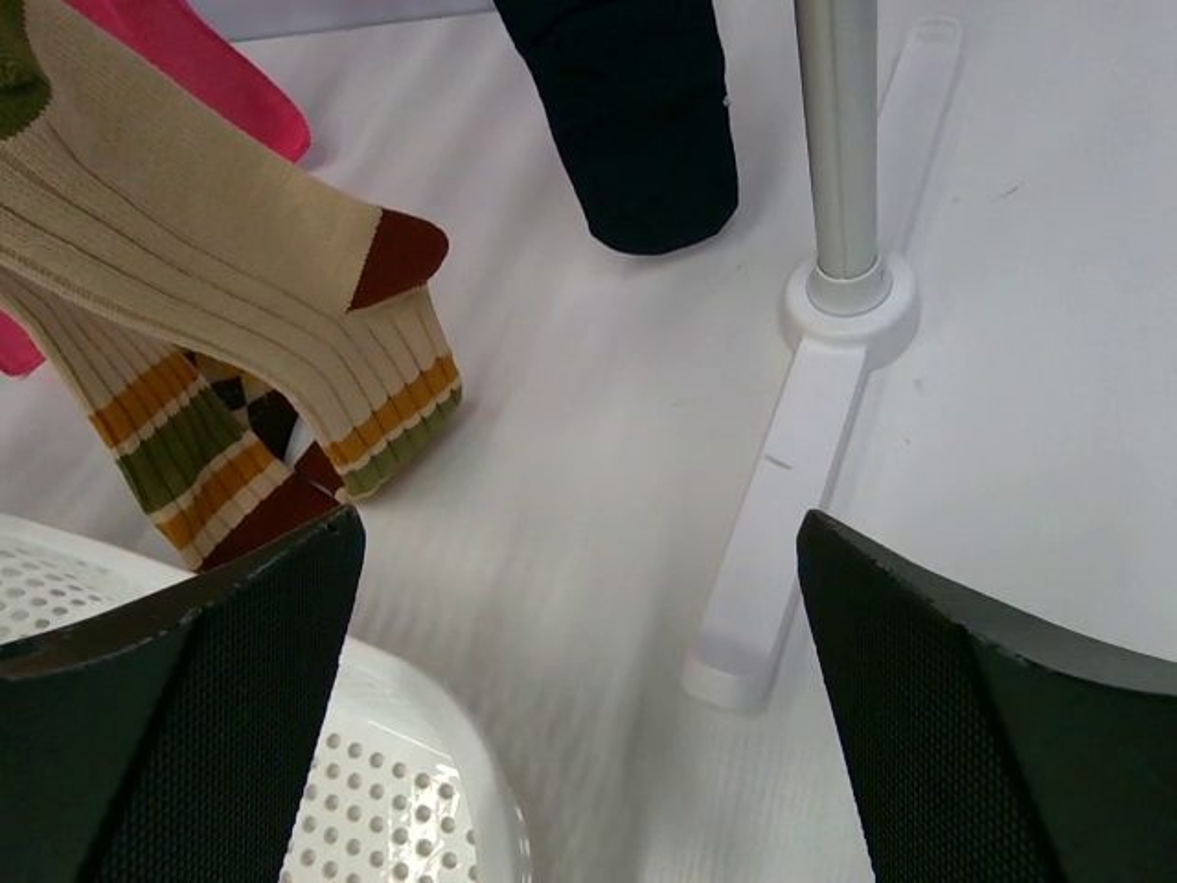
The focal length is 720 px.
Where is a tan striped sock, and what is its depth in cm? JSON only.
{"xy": [157, 219], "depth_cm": 19.9}
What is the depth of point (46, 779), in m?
0.064
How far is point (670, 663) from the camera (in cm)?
28.7
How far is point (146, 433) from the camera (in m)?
0.324
